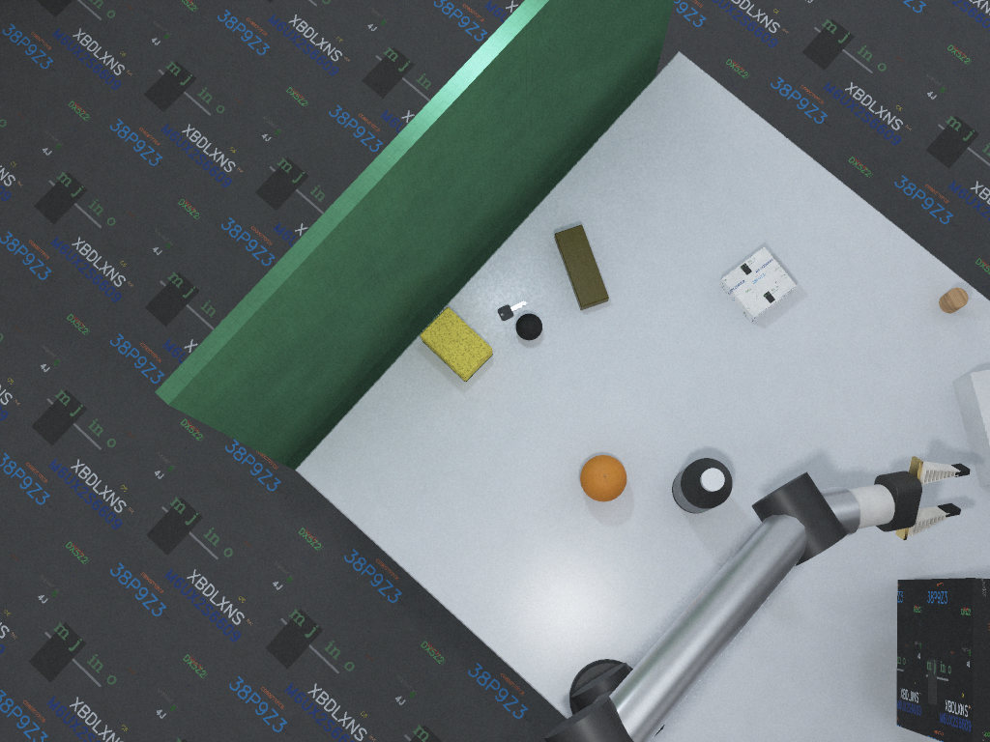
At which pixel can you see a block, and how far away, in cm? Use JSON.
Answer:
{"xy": [581, 267], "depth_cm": 181.4}

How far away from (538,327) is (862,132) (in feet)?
4.369

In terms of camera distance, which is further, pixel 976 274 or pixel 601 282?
pixel 976 274

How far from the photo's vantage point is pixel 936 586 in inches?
62.11

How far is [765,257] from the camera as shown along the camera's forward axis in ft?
5.916

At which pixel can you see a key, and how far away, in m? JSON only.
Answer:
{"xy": [509, 310], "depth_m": 1.826}

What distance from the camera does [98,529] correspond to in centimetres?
265.0

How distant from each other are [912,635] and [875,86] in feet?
5.043

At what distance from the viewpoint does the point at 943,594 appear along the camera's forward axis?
1550mm

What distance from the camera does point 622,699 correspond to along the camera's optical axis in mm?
1320

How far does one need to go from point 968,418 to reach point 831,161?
1.136m

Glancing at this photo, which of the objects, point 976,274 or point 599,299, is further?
point 976,274

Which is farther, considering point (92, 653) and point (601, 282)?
point (92, 653)

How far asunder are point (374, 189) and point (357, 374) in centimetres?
57.2

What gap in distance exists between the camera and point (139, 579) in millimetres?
2629

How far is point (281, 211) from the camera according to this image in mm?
2768

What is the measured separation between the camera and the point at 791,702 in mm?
1719

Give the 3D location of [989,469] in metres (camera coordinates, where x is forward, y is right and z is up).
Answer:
(1.719, 0.696, -0.138)

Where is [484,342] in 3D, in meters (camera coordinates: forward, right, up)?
(1.781, -0.015, 0.042)
